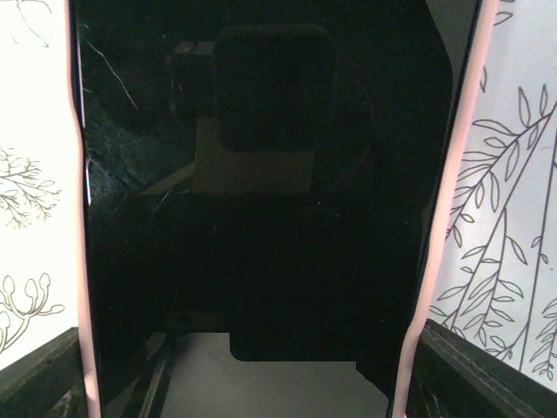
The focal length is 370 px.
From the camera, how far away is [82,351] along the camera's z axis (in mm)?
85

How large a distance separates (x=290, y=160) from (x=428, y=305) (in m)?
0.049

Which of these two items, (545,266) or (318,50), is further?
(545,266)

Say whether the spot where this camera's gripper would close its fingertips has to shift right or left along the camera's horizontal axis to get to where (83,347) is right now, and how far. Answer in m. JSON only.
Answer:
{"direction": "left", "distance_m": 0.040}

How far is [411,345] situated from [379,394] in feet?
0.051

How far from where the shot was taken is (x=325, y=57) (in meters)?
0.076

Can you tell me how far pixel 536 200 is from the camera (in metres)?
0.091

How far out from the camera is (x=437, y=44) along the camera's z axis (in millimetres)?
78

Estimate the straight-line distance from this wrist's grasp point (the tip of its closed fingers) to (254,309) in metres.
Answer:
0.014

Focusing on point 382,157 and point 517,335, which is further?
point 517,335

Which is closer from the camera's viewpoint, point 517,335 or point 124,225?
point 124,225

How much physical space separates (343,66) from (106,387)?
92 millimetres

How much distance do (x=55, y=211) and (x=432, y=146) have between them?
8.5 centimetres

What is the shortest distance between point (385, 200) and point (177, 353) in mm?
60

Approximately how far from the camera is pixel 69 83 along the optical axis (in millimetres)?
74

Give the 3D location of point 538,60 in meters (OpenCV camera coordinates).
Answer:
(0.053, -0.031, 0.082)

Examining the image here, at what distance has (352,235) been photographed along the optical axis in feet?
0.279

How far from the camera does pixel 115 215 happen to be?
8.0 centimetres

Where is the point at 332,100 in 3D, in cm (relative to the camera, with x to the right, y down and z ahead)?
(1.1, -2.2, 7.8)

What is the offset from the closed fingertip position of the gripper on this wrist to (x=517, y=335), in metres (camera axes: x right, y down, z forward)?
(0.069, -0.002, 0.007)

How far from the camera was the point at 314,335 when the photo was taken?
90 mm

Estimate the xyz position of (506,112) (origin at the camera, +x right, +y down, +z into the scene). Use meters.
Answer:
(0.049, -0.021, 0.085)

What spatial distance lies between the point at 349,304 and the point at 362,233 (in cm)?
1.7

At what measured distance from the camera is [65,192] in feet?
0.263
